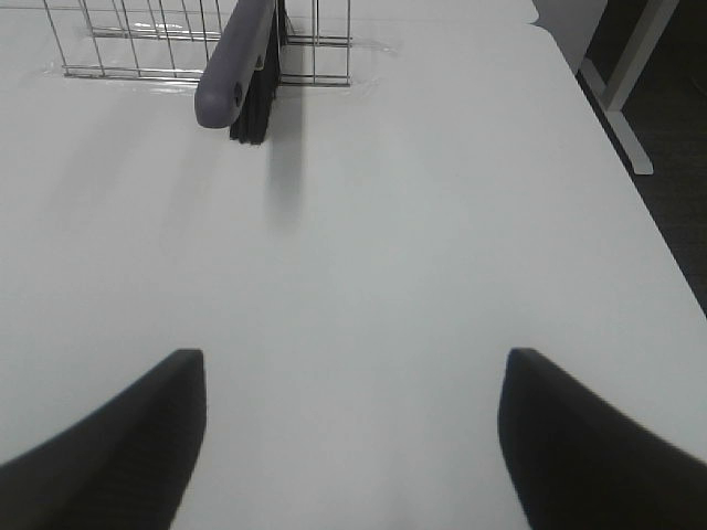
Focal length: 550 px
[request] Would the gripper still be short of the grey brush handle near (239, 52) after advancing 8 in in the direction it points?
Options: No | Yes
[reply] Yes
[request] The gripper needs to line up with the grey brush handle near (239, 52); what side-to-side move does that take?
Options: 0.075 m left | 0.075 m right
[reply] 0.075 m left
